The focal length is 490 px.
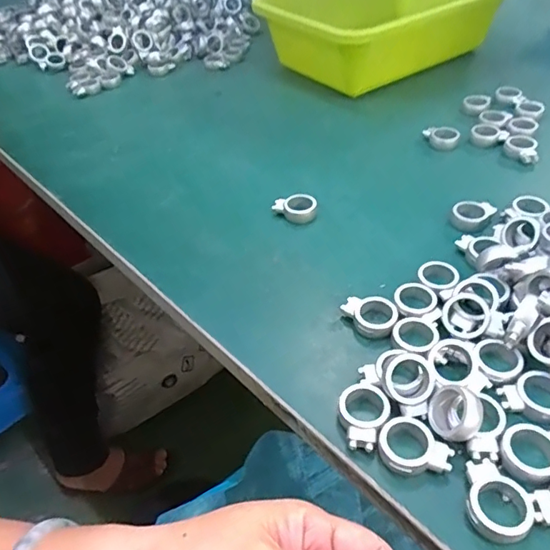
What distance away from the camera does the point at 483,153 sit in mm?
440

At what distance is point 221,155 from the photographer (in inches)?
18.36

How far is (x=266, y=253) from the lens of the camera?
353mm

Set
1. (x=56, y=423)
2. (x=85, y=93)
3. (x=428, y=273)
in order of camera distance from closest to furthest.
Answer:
(x=428, y=273) < (x=85, y=93) < (x=56, y=423)

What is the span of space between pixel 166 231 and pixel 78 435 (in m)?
0.842

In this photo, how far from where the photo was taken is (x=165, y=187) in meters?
0.428

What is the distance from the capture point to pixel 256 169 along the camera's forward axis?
0.442 metres

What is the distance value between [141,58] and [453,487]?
60.1 centimetres

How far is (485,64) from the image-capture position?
58.3 cm

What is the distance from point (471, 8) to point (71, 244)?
0.784m

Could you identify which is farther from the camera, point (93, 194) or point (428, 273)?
point (93, 194)

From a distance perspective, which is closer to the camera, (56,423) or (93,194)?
(93,194)

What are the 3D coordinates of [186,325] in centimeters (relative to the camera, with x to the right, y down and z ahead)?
(-5.7, 3.2, 31.6)

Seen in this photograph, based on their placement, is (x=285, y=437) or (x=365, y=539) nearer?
(x=365, y=539)

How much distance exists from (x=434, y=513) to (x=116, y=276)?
2.444 feet

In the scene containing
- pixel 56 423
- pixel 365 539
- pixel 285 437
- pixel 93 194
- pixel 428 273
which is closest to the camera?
pixel 365 539

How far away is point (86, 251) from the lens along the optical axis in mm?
1008

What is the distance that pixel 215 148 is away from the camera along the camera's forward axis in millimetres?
477

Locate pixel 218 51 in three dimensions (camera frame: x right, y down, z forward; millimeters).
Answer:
(-74, -290, 639)

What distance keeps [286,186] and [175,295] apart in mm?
154

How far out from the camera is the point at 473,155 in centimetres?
44.1

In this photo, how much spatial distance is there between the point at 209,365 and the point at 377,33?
0.756m

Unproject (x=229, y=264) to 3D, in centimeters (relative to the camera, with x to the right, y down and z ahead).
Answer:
(-3.2, -0.7, 34.4)
